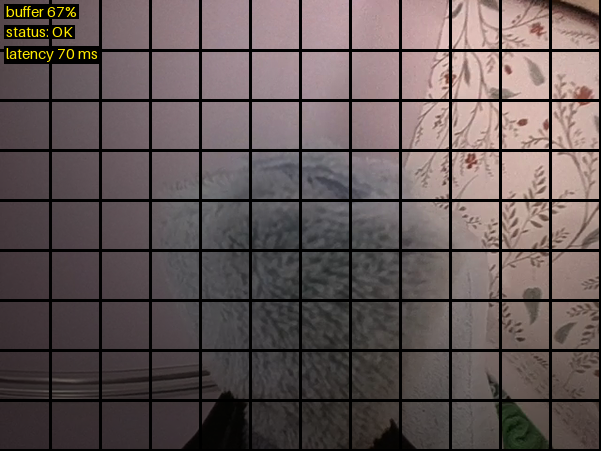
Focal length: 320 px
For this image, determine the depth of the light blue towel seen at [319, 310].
62 mm.
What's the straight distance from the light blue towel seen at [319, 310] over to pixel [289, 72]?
239 mm.
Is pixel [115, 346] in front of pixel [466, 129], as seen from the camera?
No.
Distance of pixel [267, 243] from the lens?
64 mm.
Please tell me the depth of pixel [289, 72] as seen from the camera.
253 mm.
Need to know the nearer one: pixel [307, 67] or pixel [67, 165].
Pixel [67, 165].
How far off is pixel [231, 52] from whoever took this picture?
225 mm.
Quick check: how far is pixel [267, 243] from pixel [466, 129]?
287 mm.
